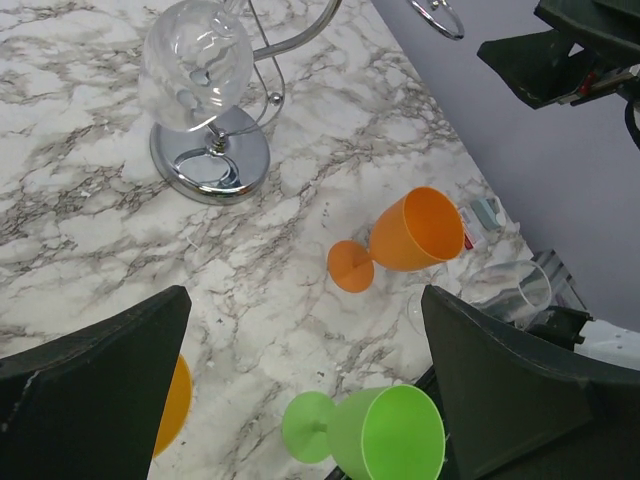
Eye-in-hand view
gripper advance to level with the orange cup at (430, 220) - 9.1 inches
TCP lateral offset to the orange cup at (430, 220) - 5.1 inches to the right
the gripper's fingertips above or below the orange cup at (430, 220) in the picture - below
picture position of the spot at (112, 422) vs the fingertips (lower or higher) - lower
